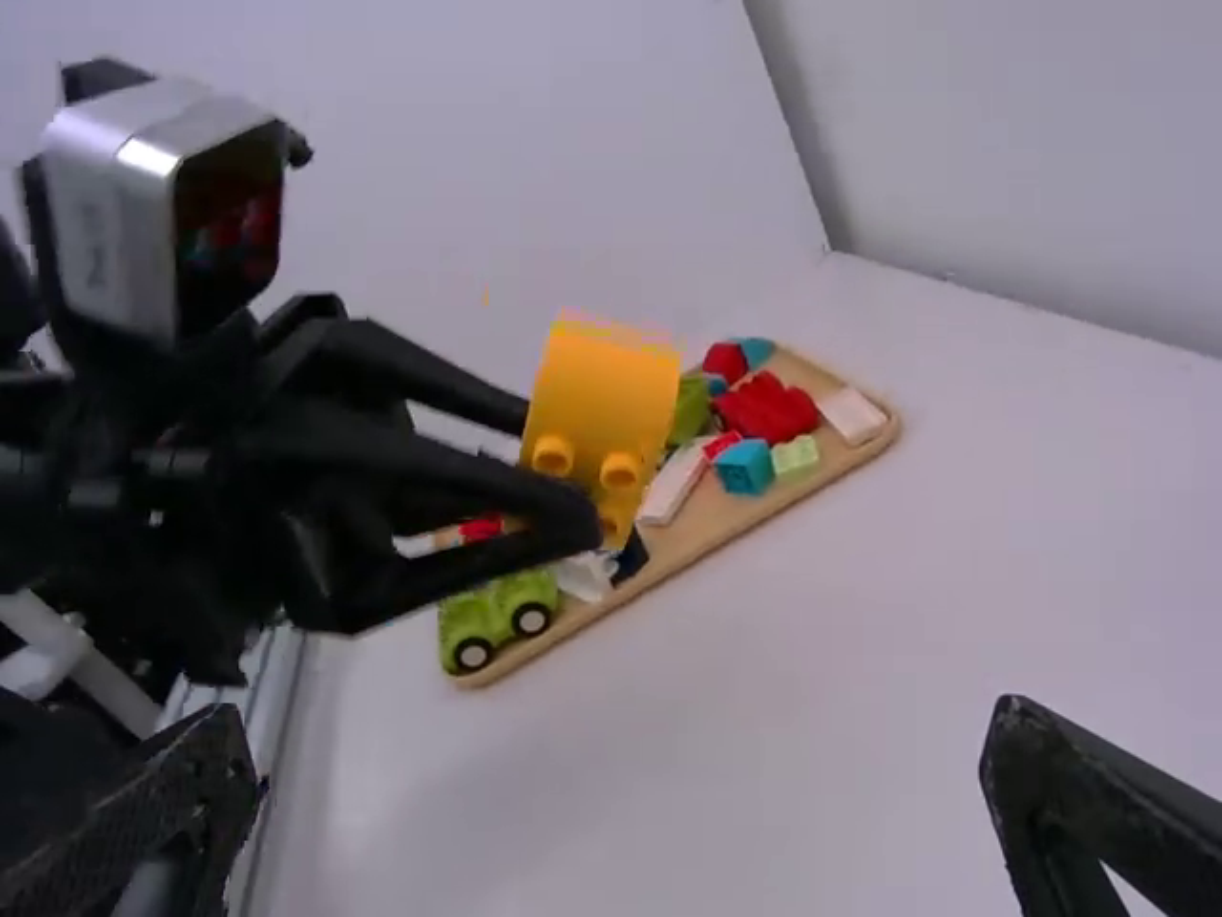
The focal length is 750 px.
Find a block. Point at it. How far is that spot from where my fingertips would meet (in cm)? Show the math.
Where the fingertips would meet: at (618, 742), depth ≈ 9.5 cm
Block: at (602, 409), depth ≈ 17.1 cm
Ahead = object depth − fingertip depth = 17.1 − 9.5 = 7.6 cm
Right of the fingertips ≈ -0.3 cm
Down from the fingertips ≈ -4.8 cm
Straight-line distance = √(ahead² + right² + down²) = √(7.6² + (-0.3)² + (-4.8)²) = 9.0 cm
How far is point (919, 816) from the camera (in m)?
0.32
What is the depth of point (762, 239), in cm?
86.3
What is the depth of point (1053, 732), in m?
0.08
